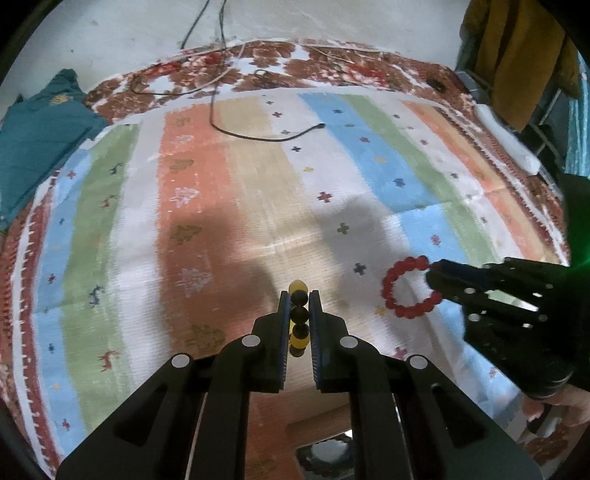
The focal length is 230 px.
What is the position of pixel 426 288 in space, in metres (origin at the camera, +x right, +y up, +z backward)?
(0.166, -0.058, -0.260)

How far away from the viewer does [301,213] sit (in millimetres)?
294

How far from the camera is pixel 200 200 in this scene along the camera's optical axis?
28.5cm

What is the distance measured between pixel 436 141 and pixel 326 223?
1.424 feet

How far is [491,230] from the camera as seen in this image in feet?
1.116

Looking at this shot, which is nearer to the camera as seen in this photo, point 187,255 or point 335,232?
point 187,255

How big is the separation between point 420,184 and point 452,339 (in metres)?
0.264

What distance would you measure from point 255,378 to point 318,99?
1.850 feet

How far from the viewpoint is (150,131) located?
0.348 meters

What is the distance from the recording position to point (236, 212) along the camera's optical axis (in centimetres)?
28.4

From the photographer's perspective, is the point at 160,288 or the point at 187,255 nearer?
the point at 160,288

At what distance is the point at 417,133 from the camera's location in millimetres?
464

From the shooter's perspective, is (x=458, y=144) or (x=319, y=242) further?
(x=458, y=144)

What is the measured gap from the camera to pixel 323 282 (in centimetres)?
25.3

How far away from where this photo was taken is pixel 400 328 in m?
0.233

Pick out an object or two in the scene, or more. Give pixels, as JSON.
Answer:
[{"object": "red bead bracelet", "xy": [408, 288]}]

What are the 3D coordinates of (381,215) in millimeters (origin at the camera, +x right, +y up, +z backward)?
(116, 40, -303)

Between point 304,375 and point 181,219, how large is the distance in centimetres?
23.7
